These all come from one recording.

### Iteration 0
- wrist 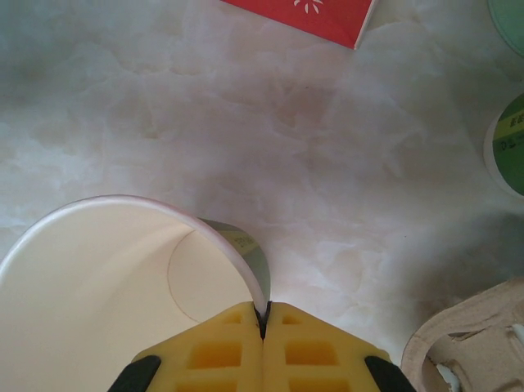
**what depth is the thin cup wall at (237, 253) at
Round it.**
8 centimetres.


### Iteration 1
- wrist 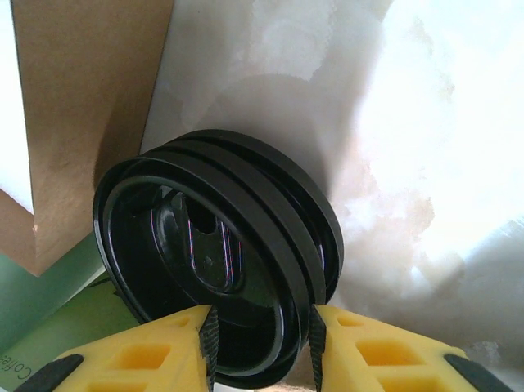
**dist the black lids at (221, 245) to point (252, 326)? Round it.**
4 centimetres.

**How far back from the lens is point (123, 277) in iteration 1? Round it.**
13 centimetres.


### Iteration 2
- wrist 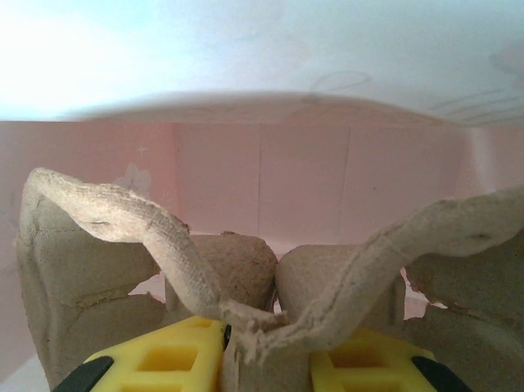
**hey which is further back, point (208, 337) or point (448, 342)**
Point (448, 342).

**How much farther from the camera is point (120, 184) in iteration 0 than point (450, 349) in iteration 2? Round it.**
11 centimetres.

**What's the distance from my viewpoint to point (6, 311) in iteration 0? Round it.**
9 centimetres.

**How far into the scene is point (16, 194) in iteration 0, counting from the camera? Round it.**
21 centimetres.

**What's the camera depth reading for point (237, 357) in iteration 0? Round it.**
7 centimetres.

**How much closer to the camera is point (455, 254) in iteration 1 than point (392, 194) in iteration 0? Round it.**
7 centimetres.

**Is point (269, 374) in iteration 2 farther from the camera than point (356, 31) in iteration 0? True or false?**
False.

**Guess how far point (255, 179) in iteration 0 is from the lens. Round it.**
20 centimetres.

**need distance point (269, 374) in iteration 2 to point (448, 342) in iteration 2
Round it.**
6 centimetres.

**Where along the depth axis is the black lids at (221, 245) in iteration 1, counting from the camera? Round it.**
12 centimetres.

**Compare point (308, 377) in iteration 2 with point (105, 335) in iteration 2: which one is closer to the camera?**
Point (308, 377) in iteration 2.

